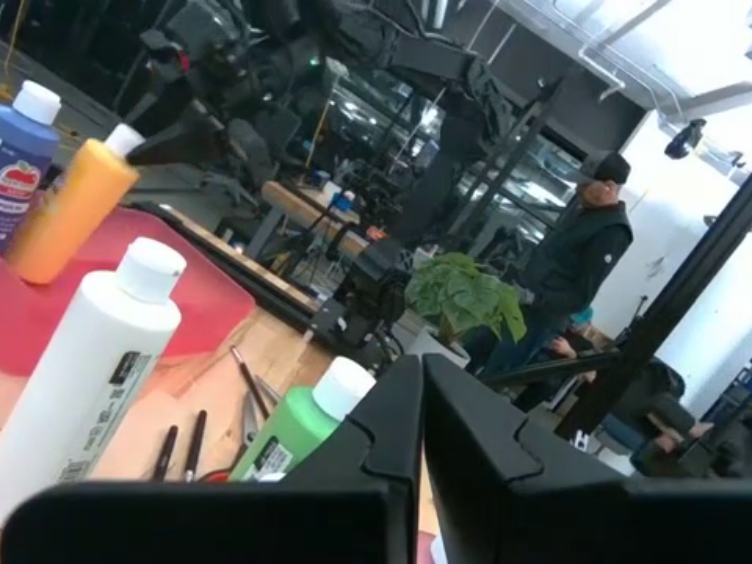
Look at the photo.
Please identify whether the green bottle at pixel [312, 408] or the pink tray at pixel [7, 312] is closer to the gripper's fingertips.
Answer: green bottle
Alignment check: must the white bottle at pixel [121, 318] move left or right in the picture to be in line with the fixed gripper?
Answer: right
Will the fingertips stop short of the white bottle at pixel [121, 318] if the gripper is pushed forward 8 centimeters? Answer yes or no.
Answer: Yes.
Tell me if the white bottle at pixel [121, 318] is up or down from the green bottle at pixel [312, 408] in this photo.
Answer: up
